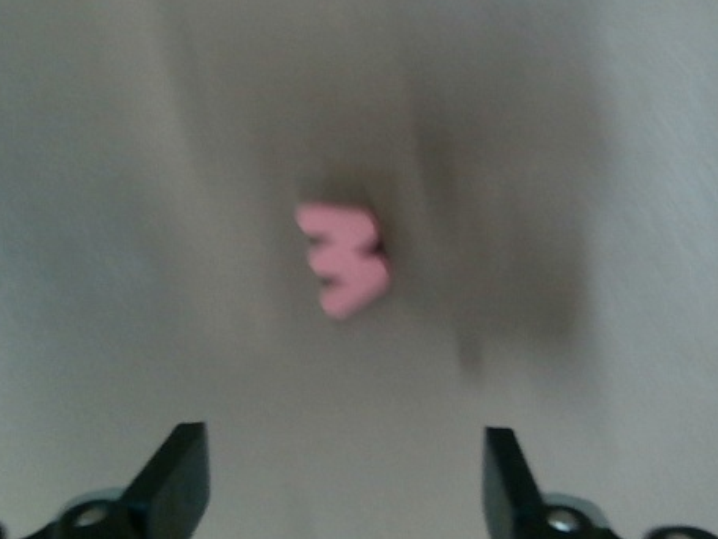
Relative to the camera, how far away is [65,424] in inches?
9.81

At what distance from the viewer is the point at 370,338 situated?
0.679 ft

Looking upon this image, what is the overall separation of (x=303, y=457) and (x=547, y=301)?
0.104m

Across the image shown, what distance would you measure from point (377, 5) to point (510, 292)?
0.319 feet

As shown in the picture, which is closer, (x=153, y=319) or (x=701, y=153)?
(x=701, y=153)

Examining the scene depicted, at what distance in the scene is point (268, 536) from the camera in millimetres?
238

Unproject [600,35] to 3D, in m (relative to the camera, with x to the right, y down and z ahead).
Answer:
(0.069, -0.066, 0.165)

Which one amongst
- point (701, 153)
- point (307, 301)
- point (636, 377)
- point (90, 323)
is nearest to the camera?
point (701, 153)

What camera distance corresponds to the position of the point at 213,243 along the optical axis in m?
0.213

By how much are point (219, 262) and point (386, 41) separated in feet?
0.306

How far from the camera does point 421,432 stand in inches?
8.31

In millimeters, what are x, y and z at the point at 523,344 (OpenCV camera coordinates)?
(53, 24, 194)

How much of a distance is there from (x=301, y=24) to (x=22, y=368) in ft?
0.567

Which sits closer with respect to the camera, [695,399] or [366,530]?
[695,399]

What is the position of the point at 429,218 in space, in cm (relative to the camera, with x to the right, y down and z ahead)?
(2.2, -1.6, 19.1)

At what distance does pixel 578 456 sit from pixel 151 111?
18.2 centimetres

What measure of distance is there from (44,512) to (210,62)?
7.79 inches

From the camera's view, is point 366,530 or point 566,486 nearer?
point 566,486

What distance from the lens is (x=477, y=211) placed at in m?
0.187

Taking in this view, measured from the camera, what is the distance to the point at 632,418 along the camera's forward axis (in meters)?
0.191

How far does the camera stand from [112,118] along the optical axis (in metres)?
0.210

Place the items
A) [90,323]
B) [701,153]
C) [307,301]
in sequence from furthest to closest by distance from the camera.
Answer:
[90,323]
[307,301]
[701,153]

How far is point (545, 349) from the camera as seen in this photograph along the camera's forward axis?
0.193m
